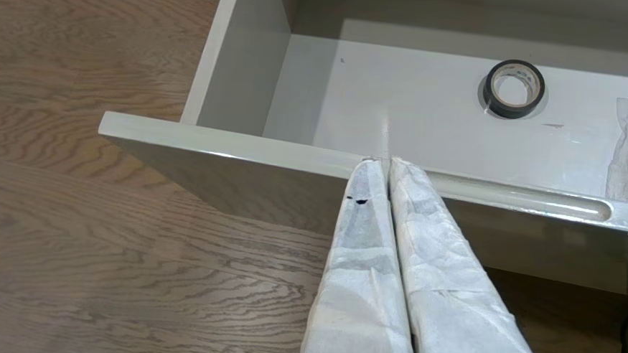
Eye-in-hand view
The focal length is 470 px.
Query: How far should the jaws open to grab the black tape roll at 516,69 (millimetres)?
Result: 63
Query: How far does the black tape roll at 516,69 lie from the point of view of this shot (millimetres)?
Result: 528
